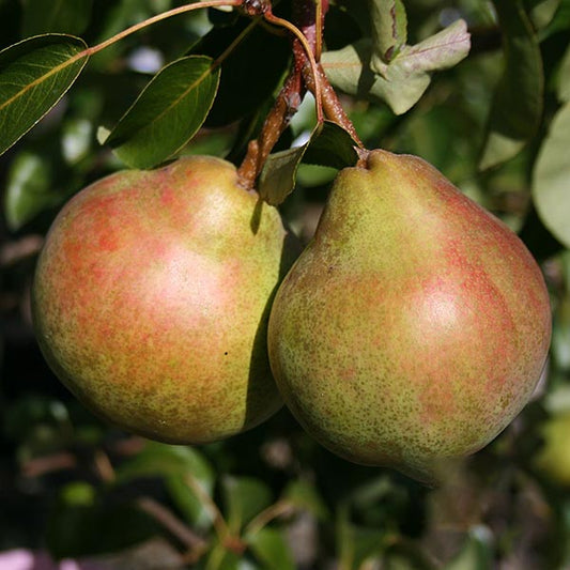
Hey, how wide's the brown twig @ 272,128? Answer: I'd estimate 0.006 m.
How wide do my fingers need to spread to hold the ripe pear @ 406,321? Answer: Best guess: 0.072 m.
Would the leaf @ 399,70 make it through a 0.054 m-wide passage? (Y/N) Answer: Y
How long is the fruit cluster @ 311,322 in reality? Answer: Around 0.141 m, longest side.
